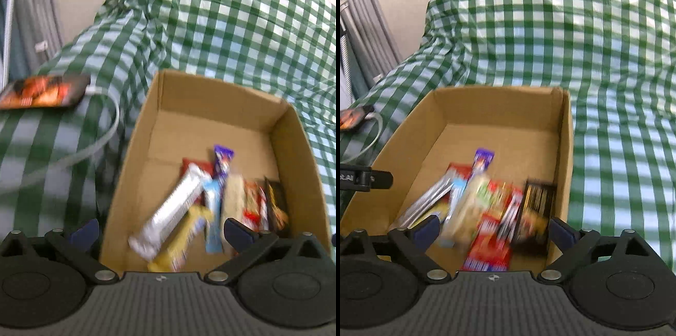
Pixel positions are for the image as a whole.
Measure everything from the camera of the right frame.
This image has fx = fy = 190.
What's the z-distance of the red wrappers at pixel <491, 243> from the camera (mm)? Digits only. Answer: 242
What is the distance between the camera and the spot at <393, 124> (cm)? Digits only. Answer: 34.1
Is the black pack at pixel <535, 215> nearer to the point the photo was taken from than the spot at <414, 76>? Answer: yes
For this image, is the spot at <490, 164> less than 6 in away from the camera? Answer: no
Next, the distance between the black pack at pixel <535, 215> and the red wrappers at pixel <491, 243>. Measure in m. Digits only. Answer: 0.070
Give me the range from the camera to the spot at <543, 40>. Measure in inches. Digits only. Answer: 18.8
